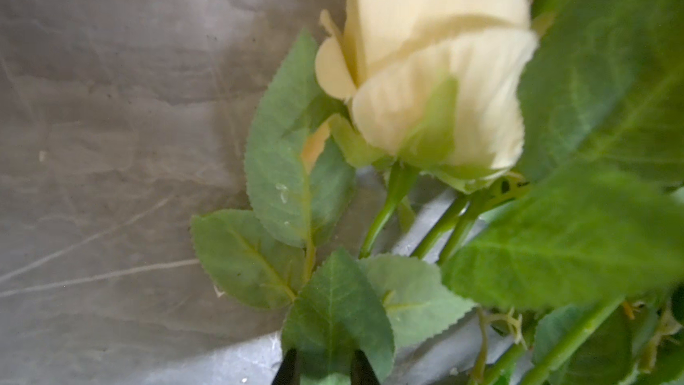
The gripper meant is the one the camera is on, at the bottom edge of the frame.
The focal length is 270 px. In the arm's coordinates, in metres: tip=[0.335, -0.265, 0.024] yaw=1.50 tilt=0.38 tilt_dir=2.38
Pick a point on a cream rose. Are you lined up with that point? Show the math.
Cream rose: pixel (435, 82)
Going straight down, the gripper lands at: (321, 365)
Gap right in the image ≈ 0.019 m
Gap up in the image ≈ 0.083 m
Image right, in the arm's axes = (cos(yaw), sin(yaw)) = (cos(1.50), sin(1.50)) = (0.071, 0.997)
Image up, in the arm's axes = (-sin(yaw), cos(yaw)) = (-0.997, 0.071)
Move = gap right × image right + gap up × image up = 0.019 × (0.071, 0.997) + 0.083 × (-0.997, 0.071) = (-0.081, 0.025) m
New position = tip + move = (0.335, -0.265) + (-0.081, 0.025) = (0.254, -0.240) m
Length of the move = √((-0.081)² + 0.025²) = 0.085 m
Lined up (within 0.02 m)? 0.085 ≥ 0.02, so no
